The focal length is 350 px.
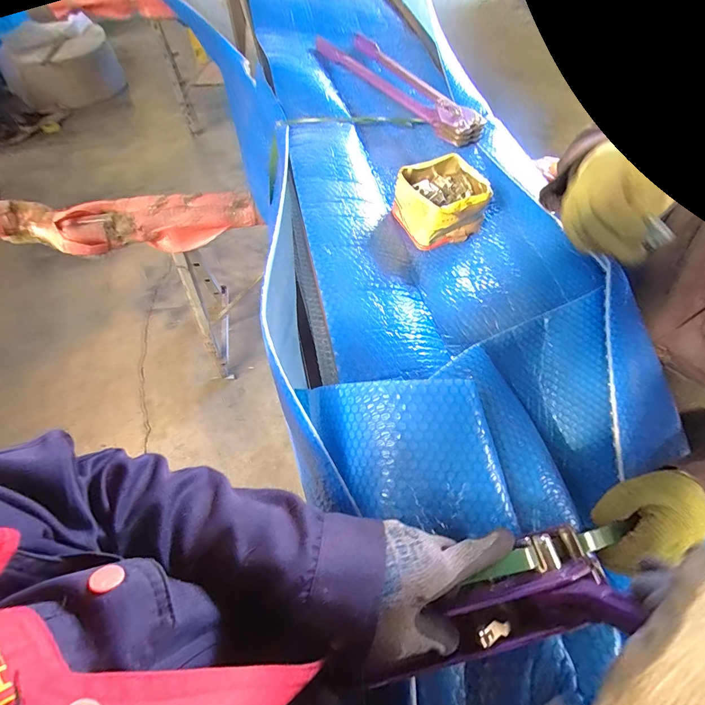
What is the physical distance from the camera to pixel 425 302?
51.0 cm

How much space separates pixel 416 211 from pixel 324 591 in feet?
1.638

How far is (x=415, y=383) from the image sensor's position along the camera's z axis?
370mm

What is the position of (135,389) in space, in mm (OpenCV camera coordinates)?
(-812, 138, 1322)

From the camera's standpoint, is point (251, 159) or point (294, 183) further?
point (251, 159)

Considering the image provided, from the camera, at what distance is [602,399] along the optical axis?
0.497 meters

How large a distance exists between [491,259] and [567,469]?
328mm

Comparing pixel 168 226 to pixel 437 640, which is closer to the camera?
pixel 437 640

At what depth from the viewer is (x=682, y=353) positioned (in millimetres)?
521

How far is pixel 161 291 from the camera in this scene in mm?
1415

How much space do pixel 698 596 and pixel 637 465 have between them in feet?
1.098

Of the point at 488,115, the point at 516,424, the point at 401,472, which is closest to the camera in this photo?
the point at 401,472

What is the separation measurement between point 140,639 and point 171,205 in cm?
97.5

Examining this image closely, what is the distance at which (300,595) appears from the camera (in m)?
0.235

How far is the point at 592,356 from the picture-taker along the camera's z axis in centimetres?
50.0

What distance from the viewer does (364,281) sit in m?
0.474

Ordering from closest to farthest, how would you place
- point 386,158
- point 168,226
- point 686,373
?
point 686,373 < point 386,158 < point 168,226

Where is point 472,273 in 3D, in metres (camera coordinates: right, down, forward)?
(0.188, -0.124, 0.551)

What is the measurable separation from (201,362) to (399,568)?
1283 mm

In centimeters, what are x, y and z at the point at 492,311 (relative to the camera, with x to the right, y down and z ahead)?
(20.4, -5.9, 51.4)

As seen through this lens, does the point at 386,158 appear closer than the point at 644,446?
No

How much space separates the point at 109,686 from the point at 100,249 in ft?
3.314

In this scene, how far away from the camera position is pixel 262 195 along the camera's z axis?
3.023 ft
